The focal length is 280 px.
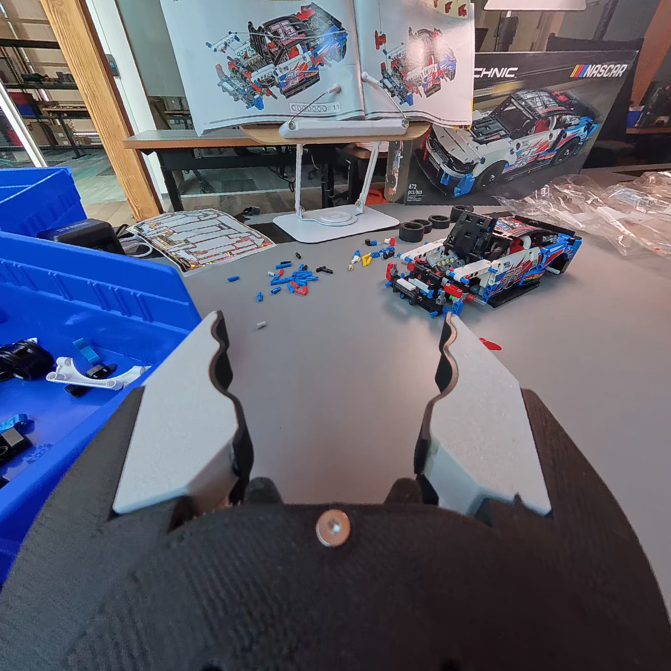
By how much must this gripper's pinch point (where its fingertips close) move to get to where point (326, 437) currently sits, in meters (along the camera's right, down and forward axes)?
(-0.007, 0.090, 0.054)

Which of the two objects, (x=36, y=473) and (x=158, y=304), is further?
(x=158, y=304)

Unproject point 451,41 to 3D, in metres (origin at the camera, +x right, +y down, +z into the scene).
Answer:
(0.201, -0.513, 0.491)

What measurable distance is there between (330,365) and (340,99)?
1.357ft

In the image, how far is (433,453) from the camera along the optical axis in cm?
7.0

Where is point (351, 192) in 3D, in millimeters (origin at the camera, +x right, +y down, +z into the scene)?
(119, -1047, 2065)

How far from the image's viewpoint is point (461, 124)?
0.535 m

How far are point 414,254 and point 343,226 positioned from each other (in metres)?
0.238

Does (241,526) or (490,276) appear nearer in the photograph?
(241,526)

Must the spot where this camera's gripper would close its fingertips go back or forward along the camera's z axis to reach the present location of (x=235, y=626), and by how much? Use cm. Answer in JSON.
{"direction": "back", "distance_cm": 11.3}

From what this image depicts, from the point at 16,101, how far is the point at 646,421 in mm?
7045

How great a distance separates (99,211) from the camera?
9.408 ft

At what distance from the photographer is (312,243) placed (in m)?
0.488

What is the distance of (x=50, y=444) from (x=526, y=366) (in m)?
0.390

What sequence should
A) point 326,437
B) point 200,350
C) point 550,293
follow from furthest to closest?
point 550,293
point 326,437
point 200,350

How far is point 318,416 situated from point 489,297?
25.8cm

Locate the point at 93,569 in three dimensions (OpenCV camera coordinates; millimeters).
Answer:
(-41, 40, 48)

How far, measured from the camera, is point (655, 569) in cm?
14.8

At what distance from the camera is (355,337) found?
296 millimetres

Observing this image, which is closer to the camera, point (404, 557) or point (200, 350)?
point (404, 557)

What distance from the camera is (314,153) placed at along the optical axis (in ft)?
5.370

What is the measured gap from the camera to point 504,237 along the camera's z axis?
1.104 ft

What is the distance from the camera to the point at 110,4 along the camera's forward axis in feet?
8.191

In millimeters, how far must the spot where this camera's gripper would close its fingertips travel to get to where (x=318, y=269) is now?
269

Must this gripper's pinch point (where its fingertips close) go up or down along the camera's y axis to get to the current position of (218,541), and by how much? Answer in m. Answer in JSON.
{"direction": "down", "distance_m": 0.050}

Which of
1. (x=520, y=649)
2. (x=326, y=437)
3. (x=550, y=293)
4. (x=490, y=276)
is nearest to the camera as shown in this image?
(x=520, y=649)

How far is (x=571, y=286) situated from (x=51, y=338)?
61.8 centimetres
